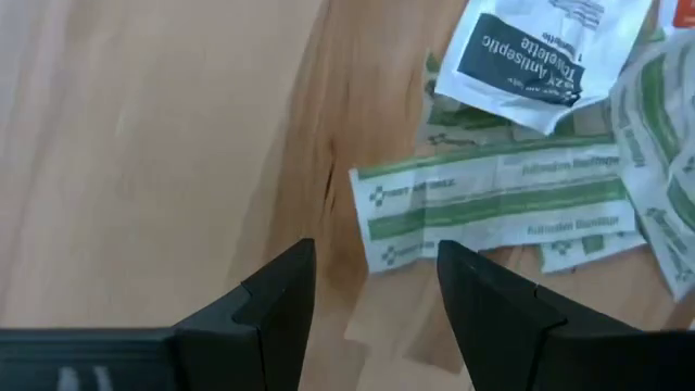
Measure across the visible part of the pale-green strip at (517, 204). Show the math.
Actual size ≈ 8.4 cm
Edge pixels: (369, 229), (623, 187)
Size in pixels = √((623 − 369)² + (229 − 187)²) = 257 px
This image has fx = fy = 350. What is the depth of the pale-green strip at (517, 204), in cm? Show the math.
Distance from the camera = focal length × actual size ÷ size in pixels = 350 × 8.4 ÷ 257 = 11.4 cm
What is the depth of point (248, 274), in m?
0.114
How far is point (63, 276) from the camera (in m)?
0.111
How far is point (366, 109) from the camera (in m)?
0.109
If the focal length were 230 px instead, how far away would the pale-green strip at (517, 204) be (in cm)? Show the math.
Distance from the camera = focal length × actual size ÷ size in pixels = 230 × 8.4 ÷ 257 = 7.5 cm
